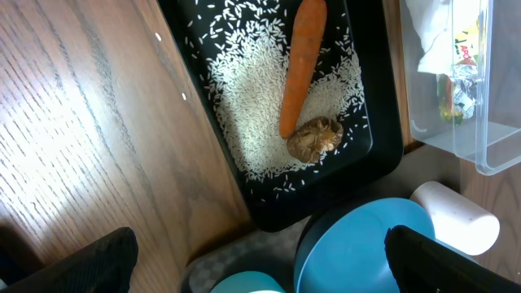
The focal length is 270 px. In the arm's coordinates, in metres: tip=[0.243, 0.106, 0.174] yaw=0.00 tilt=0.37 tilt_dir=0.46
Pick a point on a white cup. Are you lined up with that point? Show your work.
White cup: pixel (466, 224)
Spot straight below the gripper: (200, 130)
Error right in the image ≈ 0.297 m
Error up in the image ≈ -0.118 m
Image right, in the arm's axes = (cos(yaw), sin(yaw)) = (cos(0.00), sin(0.00)) = (1.000, 0.000)
Image up, in the arm's axes = (-sin(yaw), cos(yaw)) = (0.000, 1.000)
Move = error right * image right + error up * image up = 0.297 * (1.000, 0.000) + (-0.118) * (0.000, 1.000) = (0.297, -0.118) m
Target = tip + move = (0.243, 0.106) + (0.297, -0.118) = (0.540, -0.012) m
Distance to move = sqrt(0.297^2 + (-0.118)^2) = 0.320 m
Lined up (within 0.02 m)? 0.320 >= 0.02, so no
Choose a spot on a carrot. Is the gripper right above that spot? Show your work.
Carrot: pixel (312, 13)
Spot straight below the gripper: (200, 130)
Error right in the image ≈ 0.100 m
Error up in the image ≈ 0.107 m
Image right, in the arm's axes = (cos(yaw), sin(yaw)) = (cos(0.00), sin(0.00)) = (1.000, 0.000)
Image up, in the arm's axes = (-sin(yaw), cos(yaw)) = (0.000, 1.000)
Move = error right * image right + error up * image up = 0.100 * (1.000, 0.000) + 0.107 * (0.000, 1.000) = (0.100, 0.107) m
Target = tip + move = (0.243, 0.106) + (0.100, 0.107) = (0.343, 0.213) m
Distance to move = sqrt(0.100^2 + 0.107^2) = 0.146 m
Lined up (within 0.02 m)? 0.146 >= 0.02, so no
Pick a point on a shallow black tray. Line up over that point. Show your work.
Shallow black tray: pixel (368, 159)
Spot straight below the gripper: (200, 130)
Error right in the image ≈ 0.201 m
Error up in the image ≈ -0.049 m
Image right, in the arm's axes = (cos(yaw), sin(yaw)) = (cos(0.00), sin(0.00)) = (1.000, 0.000)
Image up, in the arm's axes = (-sin(yaw), cos(yaw)) = (0.000, 1.000)
Move = error right * image right + error up * image up = 0.201 * (1.000, 0.000) + (-0.049) * (0.000, 1.000) = (0.201, -0.049) m
Target = tip + move = (0.243, 0.106) + (0.201, -0.049) = (0.444, 0.057) m
Distance to move = sqrt(0.201^2 + (-0.049)^2) = 0.207 m
Lined up to begin with (within 0.02 m)? 0.207 >= 0.02, so no
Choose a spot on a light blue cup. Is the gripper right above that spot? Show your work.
Light blue cup: pixel (254, 279)
Spot straight below the gripper: (200, 130)
Error right in the image ≈ 0.048 m
Error up in the image ≈ -0.175 m
Image right, in the arm's axes = (cos(yaw), sin(yaw)) = (cos(0.00), sin(0.00)) = (1.000, 0.000)
Image up, in the arm's axes = (-sin(yaw), cos(yaw)) = (0.000, 1.000)
Move = error right * image right + error up * image up = 0.048 * (1.000, 0.000) + (-0.175) * (0.000, 1.000) = (0.048, -0.175) m
Target = tip + move = (0.243, 0.106) + (0.048, -0.175) = (0.291, -0.069) m
Distance to move = sqrt(0.048^2 + (-0.175)^2) = 0.181 m
Lined up (within 0.02 m)? 0.181 >= 0.02, so no
